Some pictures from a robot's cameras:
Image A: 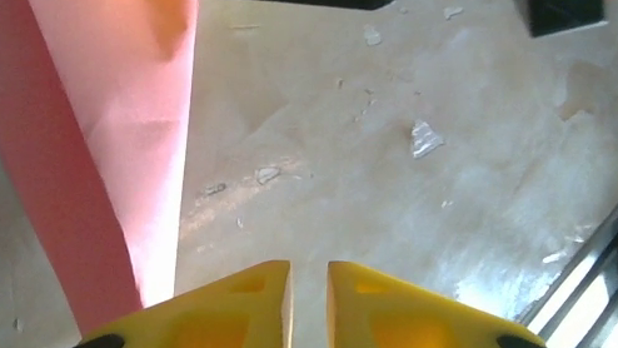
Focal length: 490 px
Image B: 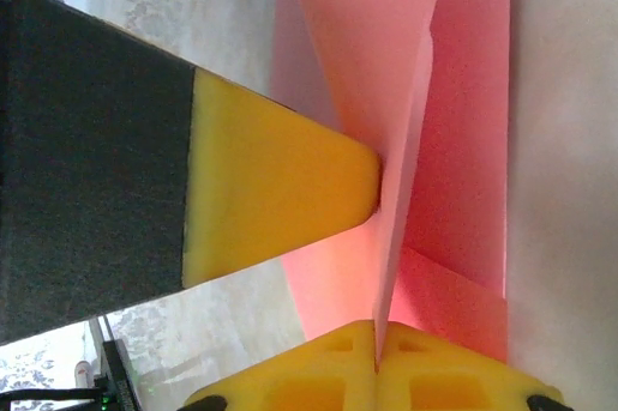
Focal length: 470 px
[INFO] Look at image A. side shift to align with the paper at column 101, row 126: Left by 5 cm
